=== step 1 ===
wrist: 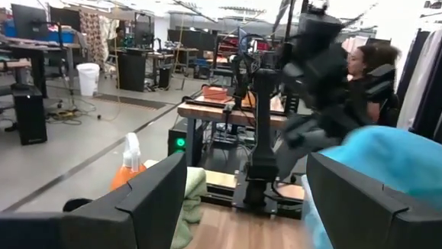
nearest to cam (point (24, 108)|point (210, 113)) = point (210, 113)
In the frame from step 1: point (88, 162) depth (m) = 2.69
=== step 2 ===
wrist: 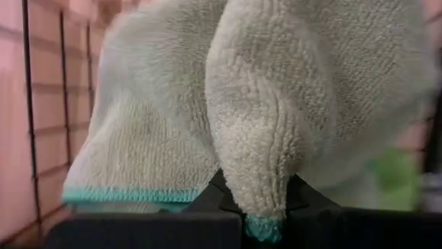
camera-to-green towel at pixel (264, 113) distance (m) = 0.08
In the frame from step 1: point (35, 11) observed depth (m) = 3.75
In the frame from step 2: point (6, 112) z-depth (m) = 0.22
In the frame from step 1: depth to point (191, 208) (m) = 0.64
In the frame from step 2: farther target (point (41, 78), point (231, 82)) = point (41, 78)
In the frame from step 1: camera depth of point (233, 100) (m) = 1.97
